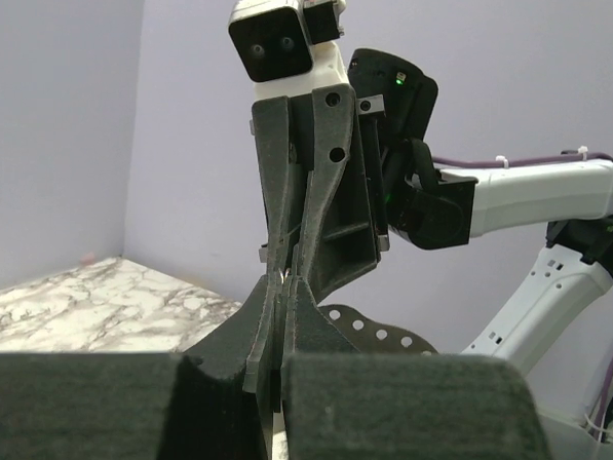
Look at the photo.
| measured depth of point (445, 284) | 75.5 cm |
| camera range to point (209, 245) | 90.9 cm |
| depth separation point (348, 147) to point (498, 274) | 52.0 cm |
| point (313, 73) depth from viewpoint | 23.8 cm |
